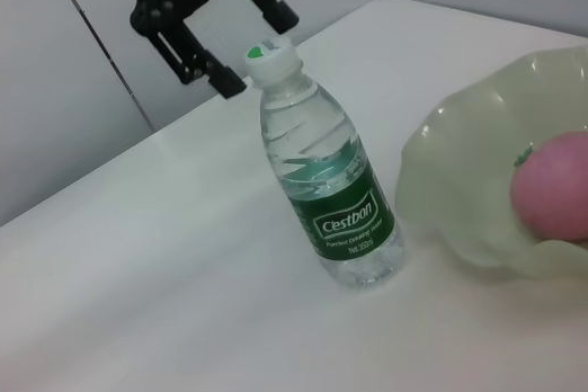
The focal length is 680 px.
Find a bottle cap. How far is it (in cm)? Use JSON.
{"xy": [274, 60], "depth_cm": 39.8}
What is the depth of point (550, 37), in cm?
63.0
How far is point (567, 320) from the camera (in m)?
0.378
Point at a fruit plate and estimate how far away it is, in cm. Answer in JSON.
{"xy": [461, 154], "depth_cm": 49.0}
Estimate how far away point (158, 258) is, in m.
0.612
